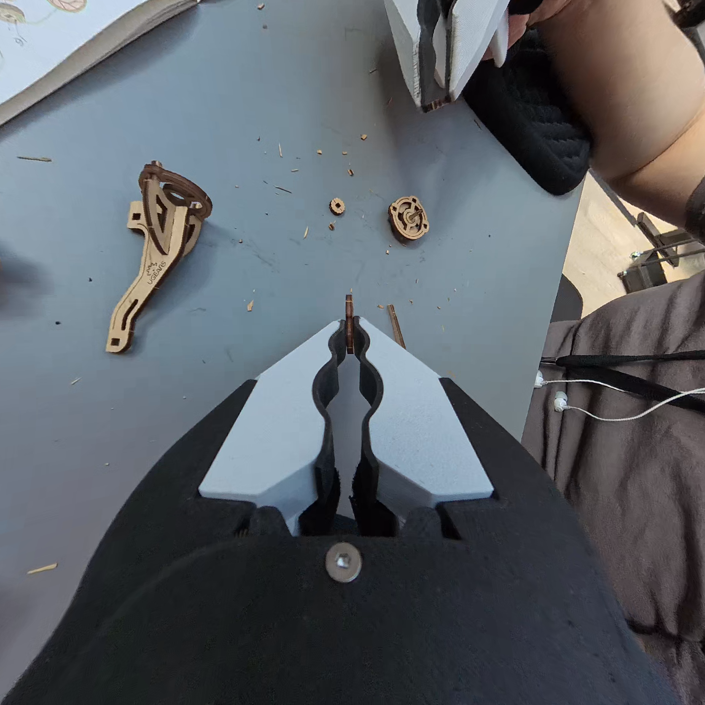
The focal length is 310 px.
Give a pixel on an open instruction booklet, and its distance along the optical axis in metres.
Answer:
[46,31], 0.121 metres

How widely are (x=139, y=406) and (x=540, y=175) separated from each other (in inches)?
14.00

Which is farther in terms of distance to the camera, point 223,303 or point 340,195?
point 340,195

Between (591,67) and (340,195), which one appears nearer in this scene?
(340,195)

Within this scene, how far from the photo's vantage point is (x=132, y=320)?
0.132 m

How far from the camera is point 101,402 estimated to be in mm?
133

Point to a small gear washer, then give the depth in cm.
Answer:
[337, 206], 18.9 cm

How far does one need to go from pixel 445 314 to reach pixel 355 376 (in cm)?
8.8

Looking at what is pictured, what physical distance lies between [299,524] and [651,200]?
460mm

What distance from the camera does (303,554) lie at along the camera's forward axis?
0.169ft

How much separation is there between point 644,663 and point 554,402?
318 millimetres

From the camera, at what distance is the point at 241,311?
161 mm

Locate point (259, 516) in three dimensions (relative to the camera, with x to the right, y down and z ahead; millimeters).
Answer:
(-18, 32, 60)

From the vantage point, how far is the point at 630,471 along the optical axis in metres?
0.254

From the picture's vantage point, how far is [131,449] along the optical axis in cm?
13.8

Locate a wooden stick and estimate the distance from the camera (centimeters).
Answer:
(395,325), 20.3 centimeters

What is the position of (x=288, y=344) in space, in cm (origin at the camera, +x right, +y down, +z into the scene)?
(-3.6, -0.5, 17.2)

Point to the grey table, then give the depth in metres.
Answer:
[224, 102], 0.161 metres

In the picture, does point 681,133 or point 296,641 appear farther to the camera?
point 681,133

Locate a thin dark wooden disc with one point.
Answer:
(348, 320)

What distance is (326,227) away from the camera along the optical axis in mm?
186

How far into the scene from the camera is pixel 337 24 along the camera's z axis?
0.193 metres

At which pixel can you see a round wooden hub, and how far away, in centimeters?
(407, 220), 20.3 centimeters
